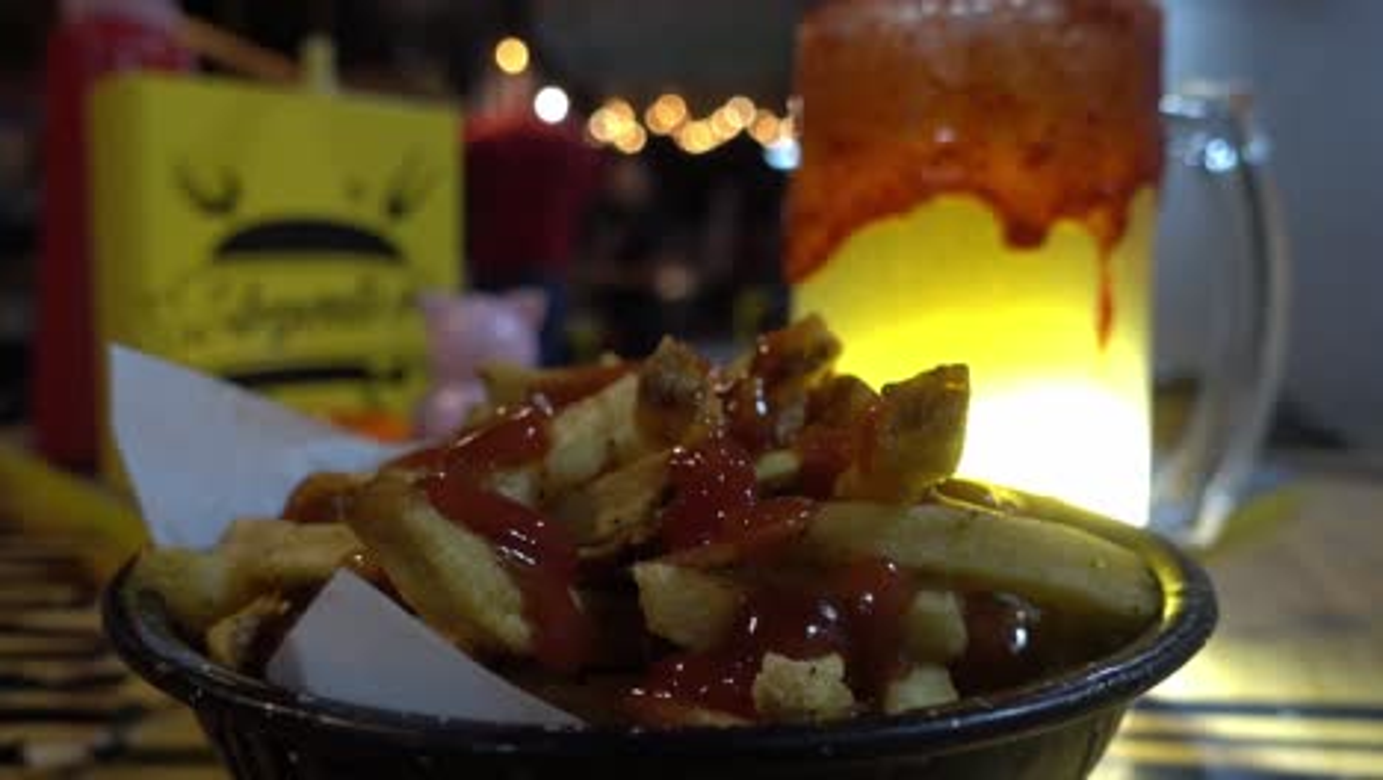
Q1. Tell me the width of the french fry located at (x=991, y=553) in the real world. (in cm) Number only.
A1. 1.2

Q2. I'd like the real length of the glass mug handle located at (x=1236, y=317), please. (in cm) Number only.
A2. 11.5

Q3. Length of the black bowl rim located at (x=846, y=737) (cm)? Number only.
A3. 16.4

